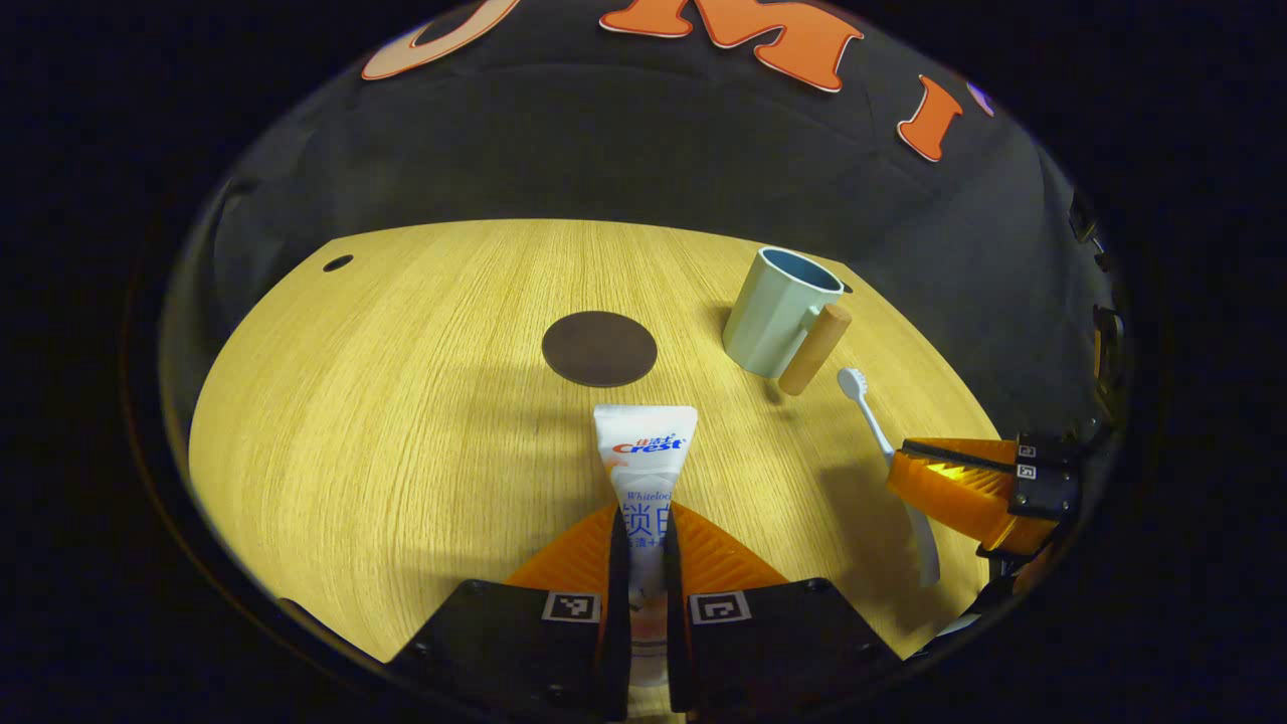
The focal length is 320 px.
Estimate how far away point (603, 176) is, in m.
0.425
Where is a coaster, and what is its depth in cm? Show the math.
Pixel: (599, 348)
Edges: (542, 349), (658, 349)
Apparent size = 658 - 542 = 116 px
True size ~ 10.0 cm
Depth = focal length * true size / apparent size = 320 * 10.0 / 116 = 27.6 cm
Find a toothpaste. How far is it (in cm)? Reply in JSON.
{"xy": [644, 458], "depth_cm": 12.4}
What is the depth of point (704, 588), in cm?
7.3
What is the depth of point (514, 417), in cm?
20.6
